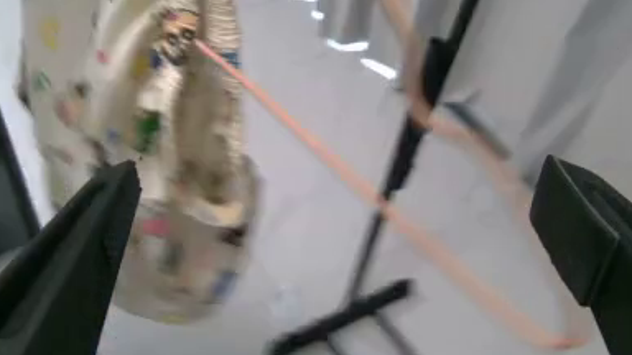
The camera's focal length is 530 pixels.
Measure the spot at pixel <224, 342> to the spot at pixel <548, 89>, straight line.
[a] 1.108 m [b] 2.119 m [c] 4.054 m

a

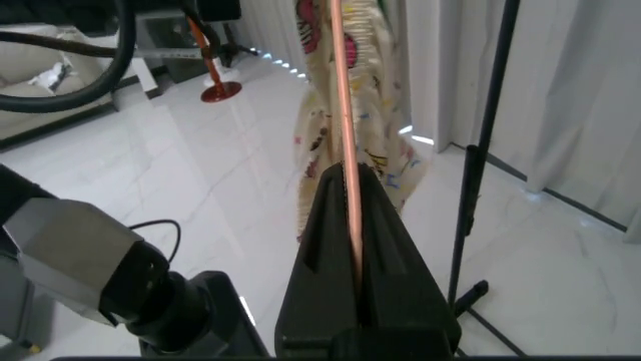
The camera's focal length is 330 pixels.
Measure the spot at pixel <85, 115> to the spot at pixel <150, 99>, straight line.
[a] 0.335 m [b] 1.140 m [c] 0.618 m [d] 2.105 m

c

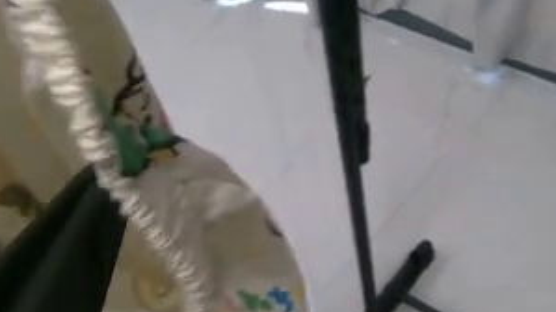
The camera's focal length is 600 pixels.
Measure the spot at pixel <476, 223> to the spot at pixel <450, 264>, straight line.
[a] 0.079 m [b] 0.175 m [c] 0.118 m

c

